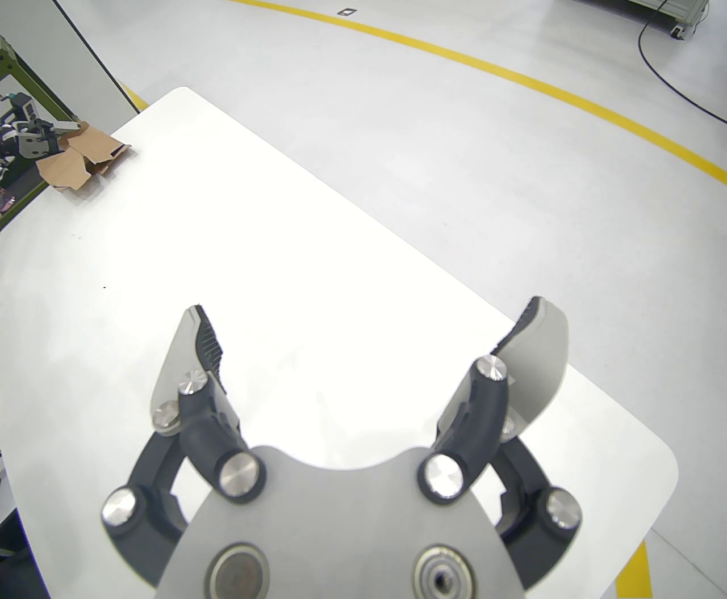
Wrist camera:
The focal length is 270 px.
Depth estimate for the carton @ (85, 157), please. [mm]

about 472 millimetres

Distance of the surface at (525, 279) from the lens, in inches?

about 36.3 inches

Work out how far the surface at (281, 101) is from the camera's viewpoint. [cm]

about 151.9 centimetres

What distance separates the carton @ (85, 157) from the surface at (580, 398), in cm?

about 83.8 centimetres

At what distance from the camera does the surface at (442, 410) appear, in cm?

about 26.1 centimetres

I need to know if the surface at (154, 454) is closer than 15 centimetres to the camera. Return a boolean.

true

